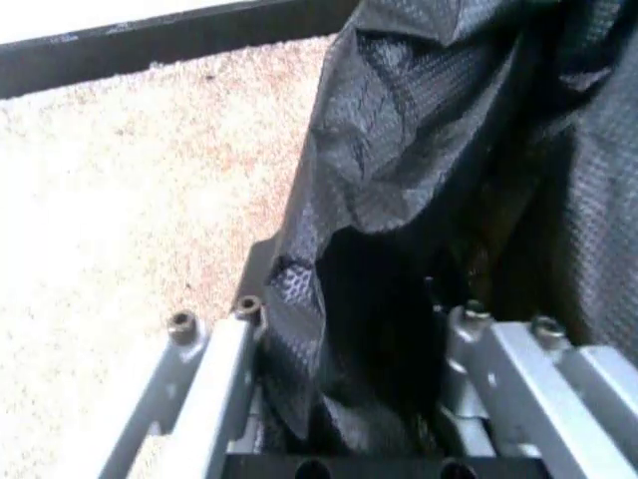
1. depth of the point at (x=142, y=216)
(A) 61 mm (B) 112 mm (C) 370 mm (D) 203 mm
(C) 370 mm
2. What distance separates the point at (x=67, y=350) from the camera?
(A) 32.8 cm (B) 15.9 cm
(A) 32.8 cm
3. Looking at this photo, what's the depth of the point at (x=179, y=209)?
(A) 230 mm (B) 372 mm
(B) 372 mm
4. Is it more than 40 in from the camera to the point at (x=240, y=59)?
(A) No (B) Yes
(A) No
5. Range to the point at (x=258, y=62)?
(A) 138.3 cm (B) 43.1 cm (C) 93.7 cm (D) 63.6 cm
(B) 43.1 cm
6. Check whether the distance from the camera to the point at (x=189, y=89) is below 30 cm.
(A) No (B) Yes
(A) No
